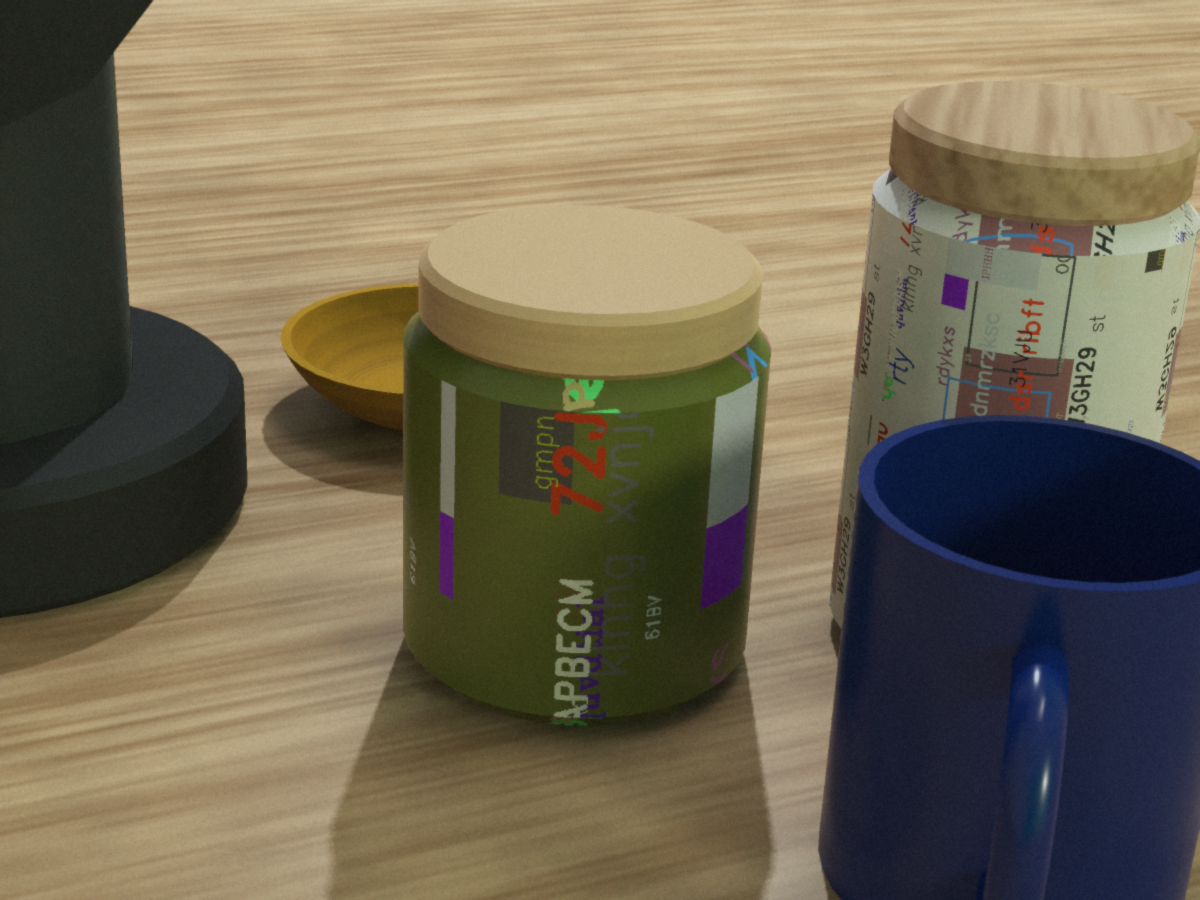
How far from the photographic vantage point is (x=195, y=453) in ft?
1.636

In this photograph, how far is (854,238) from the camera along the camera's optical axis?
77.6cm

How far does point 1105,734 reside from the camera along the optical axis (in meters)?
0.350

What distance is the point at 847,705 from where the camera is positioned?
0.382 metres

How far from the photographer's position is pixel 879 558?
36.2 cm

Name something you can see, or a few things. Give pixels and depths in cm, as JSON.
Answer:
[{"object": "jar", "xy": [582, 460], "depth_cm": 41.3}]

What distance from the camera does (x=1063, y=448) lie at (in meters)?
0.404

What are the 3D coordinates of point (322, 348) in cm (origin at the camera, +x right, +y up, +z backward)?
(-8.7, 3.2, -61.3)

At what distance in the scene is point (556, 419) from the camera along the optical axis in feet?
1.343

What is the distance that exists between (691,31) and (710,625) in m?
0.709

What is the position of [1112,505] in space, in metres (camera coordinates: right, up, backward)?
(0.106, -0.011, -0.404)

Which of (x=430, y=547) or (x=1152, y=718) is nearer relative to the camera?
(x=1152, y=718)

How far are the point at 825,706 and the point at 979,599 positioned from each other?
12.1cm

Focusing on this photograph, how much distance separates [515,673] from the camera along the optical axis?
43.7cm

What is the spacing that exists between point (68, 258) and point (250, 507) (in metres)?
0.092

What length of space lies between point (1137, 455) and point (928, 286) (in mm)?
61

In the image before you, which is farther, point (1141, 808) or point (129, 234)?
point (129, 234)

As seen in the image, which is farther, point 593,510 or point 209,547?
point 209,547
